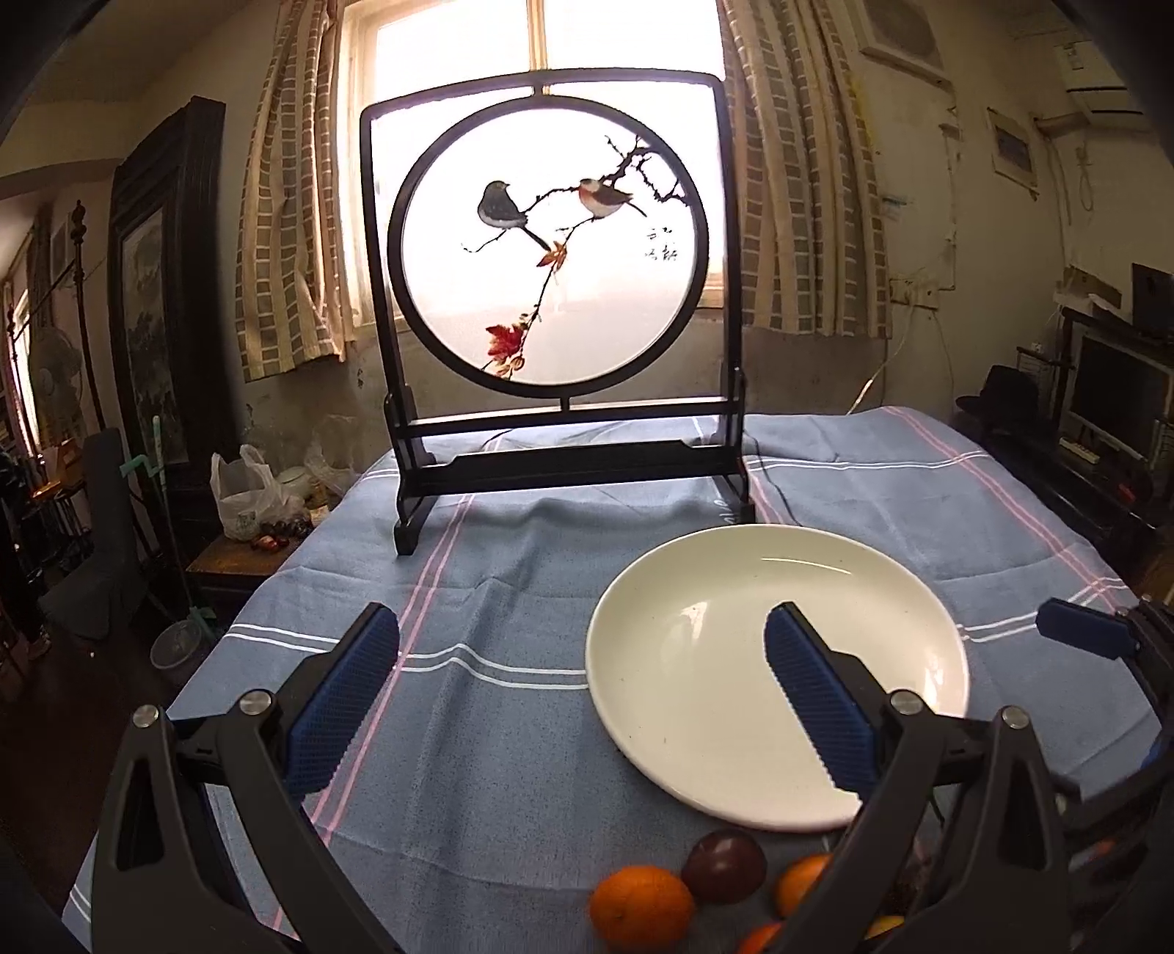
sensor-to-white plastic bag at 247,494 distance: 36.2in
